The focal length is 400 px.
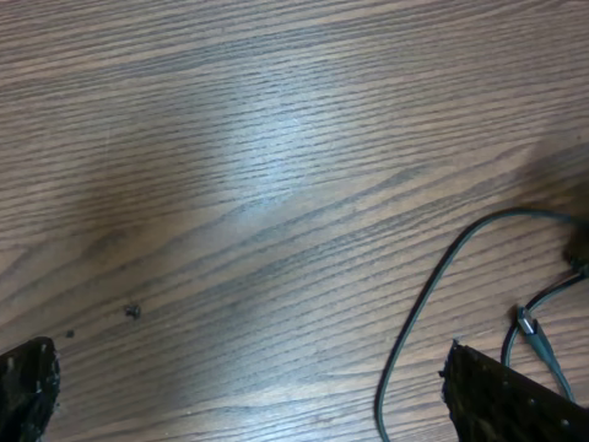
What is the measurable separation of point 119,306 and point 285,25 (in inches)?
7.61

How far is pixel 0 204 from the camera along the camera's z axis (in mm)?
212

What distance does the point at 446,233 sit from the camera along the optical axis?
0.875ft

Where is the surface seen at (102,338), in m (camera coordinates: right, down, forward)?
(-0.117, 0.071, 0.232)

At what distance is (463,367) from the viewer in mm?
93

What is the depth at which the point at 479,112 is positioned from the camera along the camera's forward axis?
0.858ft

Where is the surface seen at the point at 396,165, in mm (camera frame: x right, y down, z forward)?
(63, -35, 255)

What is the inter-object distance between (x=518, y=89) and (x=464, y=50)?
44mm

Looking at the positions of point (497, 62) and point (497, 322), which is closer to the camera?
point (497, 62)

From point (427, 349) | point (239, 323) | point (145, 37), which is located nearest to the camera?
point (145, 37)

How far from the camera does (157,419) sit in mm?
244

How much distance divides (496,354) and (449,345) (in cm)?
3.6

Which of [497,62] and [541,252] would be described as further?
[541,252]

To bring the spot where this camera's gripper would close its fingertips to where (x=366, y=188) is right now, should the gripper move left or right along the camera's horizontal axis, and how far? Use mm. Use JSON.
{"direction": "right", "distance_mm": 54}

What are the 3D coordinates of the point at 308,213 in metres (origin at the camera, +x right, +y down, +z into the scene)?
(0.008, -0.005, 0.248)

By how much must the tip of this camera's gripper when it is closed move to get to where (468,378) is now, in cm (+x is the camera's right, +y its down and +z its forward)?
(4.7, 0.1, -0.5)

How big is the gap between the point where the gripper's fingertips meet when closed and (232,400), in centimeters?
18.0

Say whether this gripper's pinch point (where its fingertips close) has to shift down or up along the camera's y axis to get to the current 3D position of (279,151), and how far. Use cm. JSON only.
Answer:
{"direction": "up", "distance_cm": 7.5}

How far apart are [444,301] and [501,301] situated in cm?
4.1

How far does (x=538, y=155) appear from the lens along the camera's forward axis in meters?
0.273

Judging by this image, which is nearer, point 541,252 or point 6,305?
point 6,305

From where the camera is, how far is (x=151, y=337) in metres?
0.237

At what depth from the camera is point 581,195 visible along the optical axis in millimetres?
282

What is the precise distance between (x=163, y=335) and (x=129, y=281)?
4.0 cm

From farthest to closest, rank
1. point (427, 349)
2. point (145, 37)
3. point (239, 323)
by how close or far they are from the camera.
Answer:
point (427, 349)
point (239, 323)
point (145, 37)

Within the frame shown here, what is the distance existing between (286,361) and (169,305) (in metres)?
0.083

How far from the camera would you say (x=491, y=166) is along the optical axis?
0.267 m
